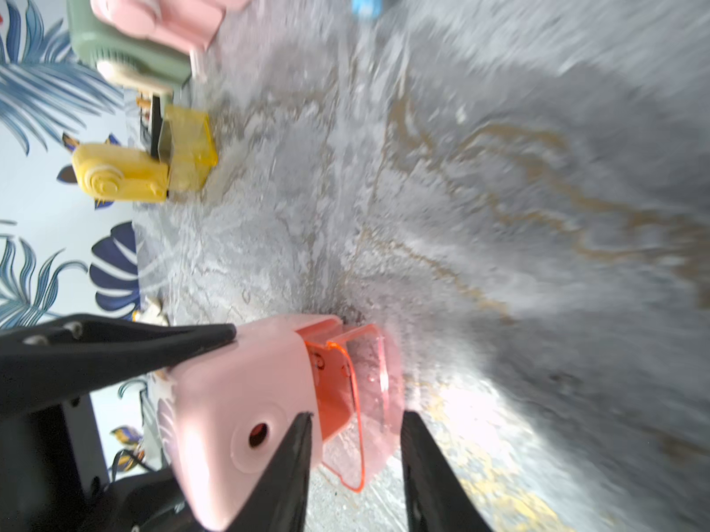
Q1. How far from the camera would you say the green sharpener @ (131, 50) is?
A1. The green sharpener @ (131, 50) sits about 9.8 inches away.

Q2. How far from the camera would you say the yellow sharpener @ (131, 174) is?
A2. The yellow sharpener @ (131, 174) sits about 13.4 inches away.

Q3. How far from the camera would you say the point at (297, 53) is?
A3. The point at (297, 53) sits about 6.7 inches away.

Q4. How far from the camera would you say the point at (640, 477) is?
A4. The point at (640, 477) sits about 3.1 inches away.

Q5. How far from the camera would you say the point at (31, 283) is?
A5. The point at (31, 283) sits about 20.8 inches away.

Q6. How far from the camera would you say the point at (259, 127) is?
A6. The point at (259, 127) sits about 8.1 inches away.

